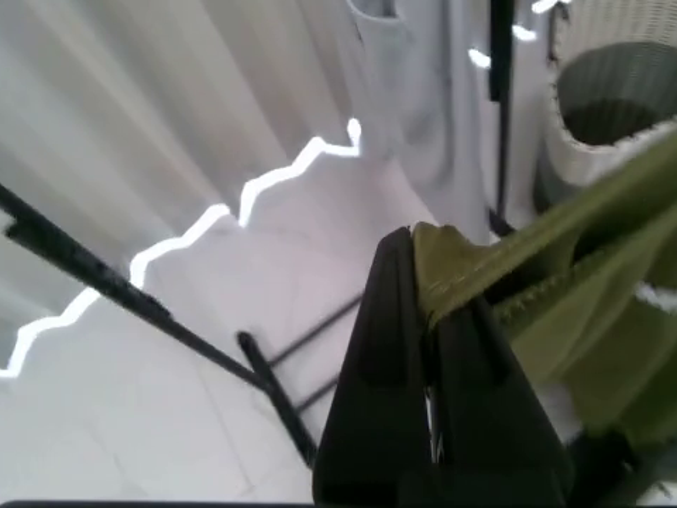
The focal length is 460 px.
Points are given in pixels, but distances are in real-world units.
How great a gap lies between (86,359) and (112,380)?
120 mm

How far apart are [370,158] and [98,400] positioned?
1.03m

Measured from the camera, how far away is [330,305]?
122.0 cm

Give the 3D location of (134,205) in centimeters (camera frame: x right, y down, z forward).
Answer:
(-57.1, -13.7, 133.7)

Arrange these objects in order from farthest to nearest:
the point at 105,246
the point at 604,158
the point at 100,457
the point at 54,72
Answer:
the point at 105,246 > the point at 100,457 > the point at 54,72 > the point at 604,158

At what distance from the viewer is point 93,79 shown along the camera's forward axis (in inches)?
41.98

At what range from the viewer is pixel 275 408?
1084mm

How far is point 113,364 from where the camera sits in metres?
1.31

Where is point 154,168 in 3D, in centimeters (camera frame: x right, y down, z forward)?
(-49.7, -23.3, 128.7)

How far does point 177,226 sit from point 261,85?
50.5cm

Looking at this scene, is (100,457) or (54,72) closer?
(54,72)

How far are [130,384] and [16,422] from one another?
0.34 meters

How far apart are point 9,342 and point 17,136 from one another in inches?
25.48

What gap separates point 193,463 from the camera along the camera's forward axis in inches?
43.46

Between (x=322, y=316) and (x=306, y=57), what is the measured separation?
71.6cm

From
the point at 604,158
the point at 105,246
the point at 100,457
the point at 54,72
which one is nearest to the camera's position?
the point at 604,158

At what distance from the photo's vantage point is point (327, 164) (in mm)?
1476

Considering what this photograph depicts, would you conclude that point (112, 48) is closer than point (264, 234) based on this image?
Yes

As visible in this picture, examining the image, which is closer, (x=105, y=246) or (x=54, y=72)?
(x=54, y=72)

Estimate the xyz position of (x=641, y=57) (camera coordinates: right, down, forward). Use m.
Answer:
(0.717, -0.468, 1.025)

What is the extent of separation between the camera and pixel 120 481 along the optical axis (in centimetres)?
113.5

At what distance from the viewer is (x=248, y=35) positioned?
1.17 meters

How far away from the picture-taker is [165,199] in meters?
1.37
